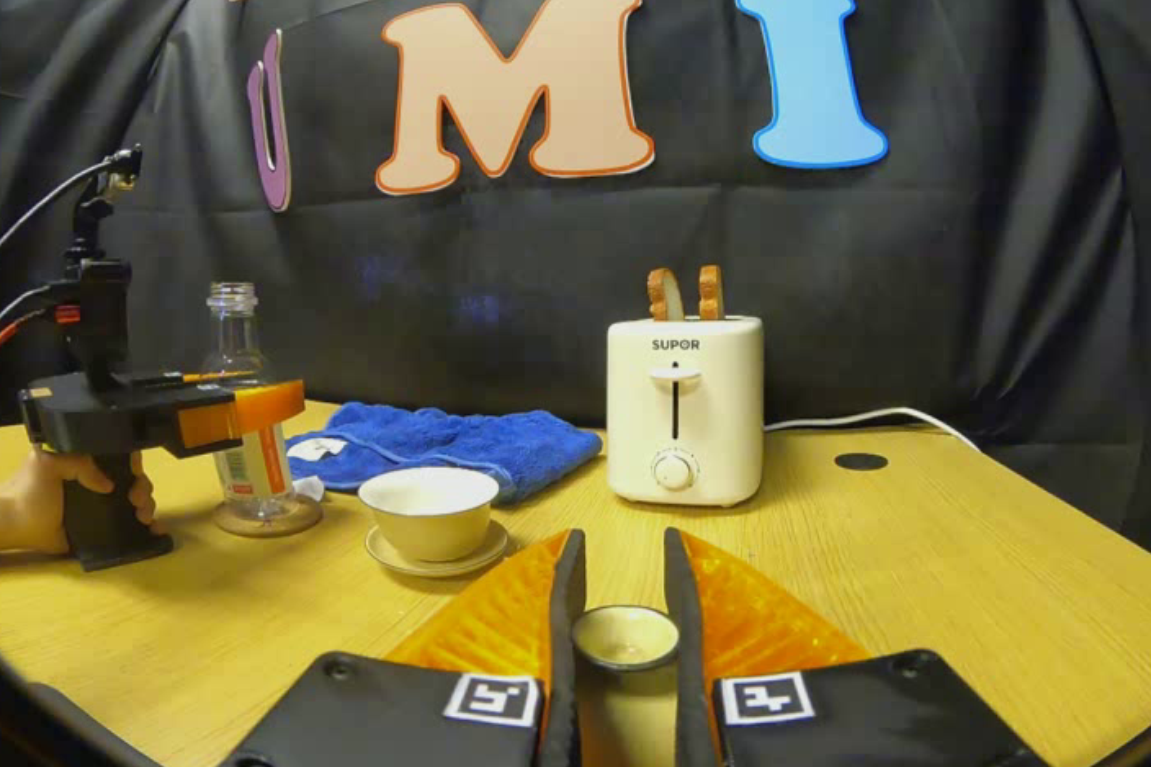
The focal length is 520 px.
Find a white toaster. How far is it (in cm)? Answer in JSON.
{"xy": [684, 363], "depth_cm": 39.9}
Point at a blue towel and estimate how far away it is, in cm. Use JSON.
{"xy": [523, 448], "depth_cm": 45.9}
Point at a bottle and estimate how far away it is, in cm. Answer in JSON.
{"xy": [255, 478], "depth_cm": 30.3}
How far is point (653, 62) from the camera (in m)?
0.60
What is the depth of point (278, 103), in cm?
58.9
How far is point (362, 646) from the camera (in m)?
0.19
